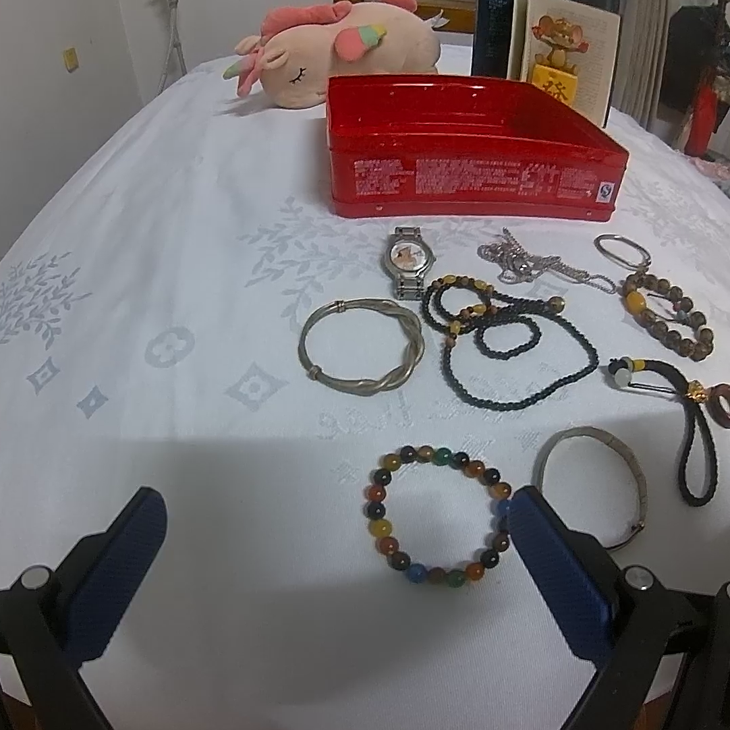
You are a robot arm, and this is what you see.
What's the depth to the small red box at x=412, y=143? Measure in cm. I'd say 24.9 cm.
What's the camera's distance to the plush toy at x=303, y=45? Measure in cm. 40.6 cm from the camera.
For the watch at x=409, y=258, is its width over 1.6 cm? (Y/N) Y.
